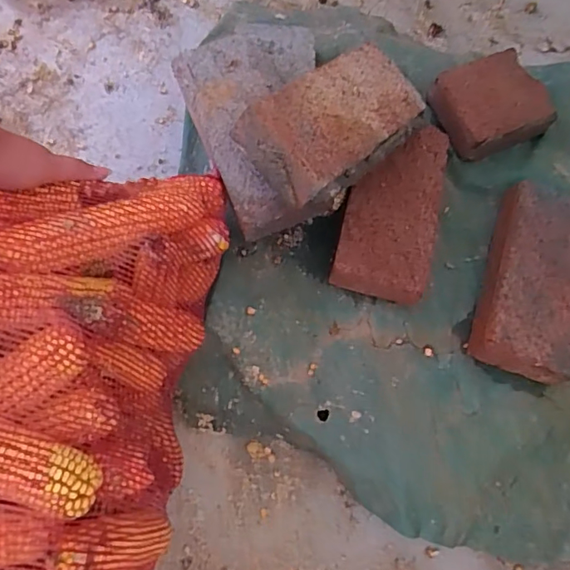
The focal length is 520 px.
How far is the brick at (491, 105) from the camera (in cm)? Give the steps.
Edge pixels: (439, 125), (542, 84)
True size ≈ 14.6 cm
Apparent size = √((542 − 439)² + (125 − 84)²) = 111 px
Distance = focal length × true size / apparent size = 520 × 14.6 / 111 = 68.4 cm
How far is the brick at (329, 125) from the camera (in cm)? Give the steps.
Edge pixels: (261, 175), (398, 67)
True size ≈ 19.5 cm
Apparent size = √((398 − 261)² + (175 − 67)²) = 174 px
Distance = focal length × true size / apparent size = 520 × 19.5 / 174 = 58.3 cm
